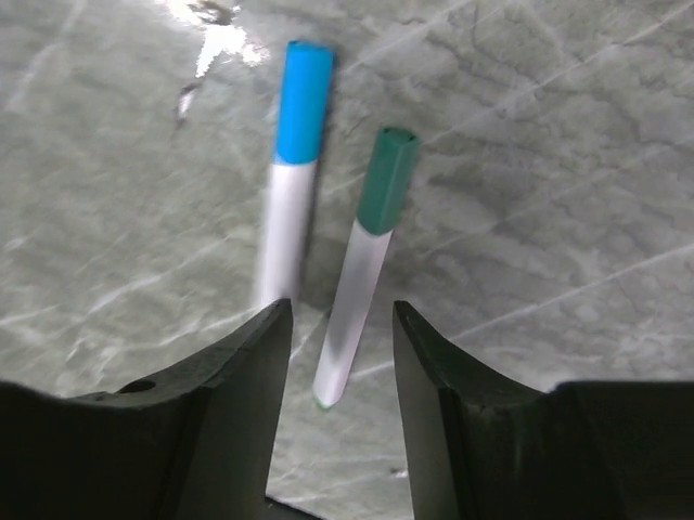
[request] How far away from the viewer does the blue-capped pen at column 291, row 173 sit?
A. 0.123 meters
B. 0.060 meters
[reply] A
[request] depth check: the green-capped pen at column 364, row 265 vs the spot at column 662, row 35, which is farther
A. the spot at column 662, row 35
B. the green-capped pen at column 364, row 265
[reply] B
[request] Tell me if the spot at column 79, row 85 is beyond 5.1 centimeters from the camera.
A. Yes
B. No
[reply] A
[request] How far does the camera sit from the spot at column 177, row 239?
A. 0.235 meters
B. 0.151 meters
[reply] B
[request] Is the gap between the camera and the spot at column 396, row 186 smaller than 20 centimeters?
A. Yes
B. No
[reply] A
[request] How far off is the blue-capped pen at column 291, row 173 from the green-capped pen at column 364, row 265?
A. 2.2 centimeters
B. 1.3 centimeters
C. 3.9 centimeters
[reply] C
